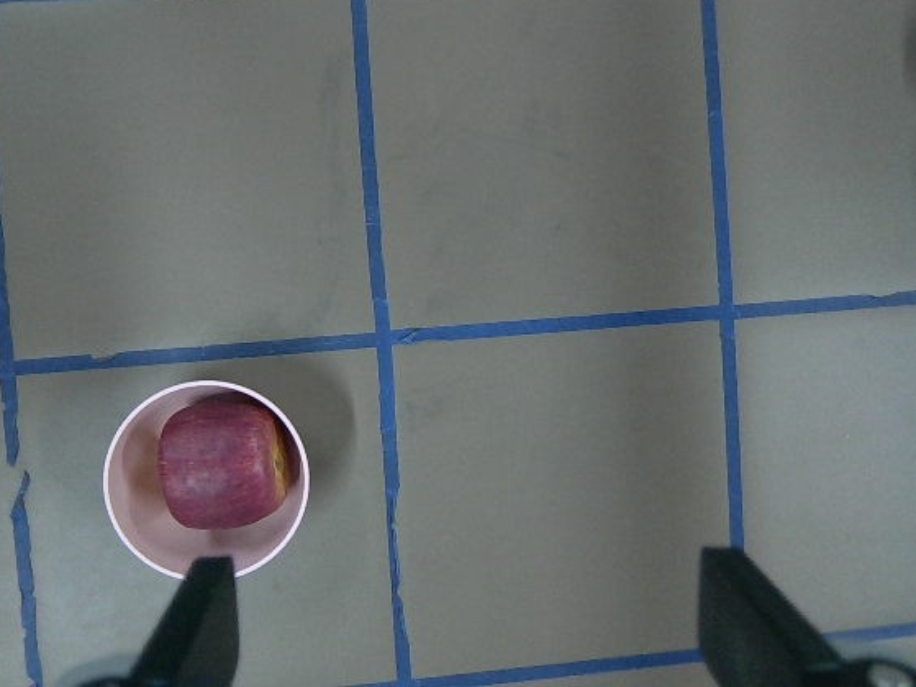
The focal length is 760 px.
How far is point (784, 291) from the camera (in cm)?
51.9
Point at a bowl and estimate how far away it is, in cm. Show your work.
Position in the image: (167, 546)
Endpoints: (104, 479), (308, 479)
Size in pixels = 308 - 104 = 204 px
Real size ≈ 12.0 cm
Depth = focal length * real size / size in pixels = 760 * 12.0 / 204 = 44.7 cm
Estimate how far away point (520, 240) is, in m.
0.51
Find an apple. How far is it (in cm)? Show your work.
Position in the image: (223, 445)
Endpoints: (159, 474), (286, 449)
Size in pixels = sqrt((286 - 159)^2 + (474 - 449)^2) = 129 px
Real size ≈ 7.3 cm
Depth = focal length * real size / size in pixels = 760 * 7.3 / 129 = 43.0 cm
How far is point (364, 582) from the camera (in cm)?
51.0
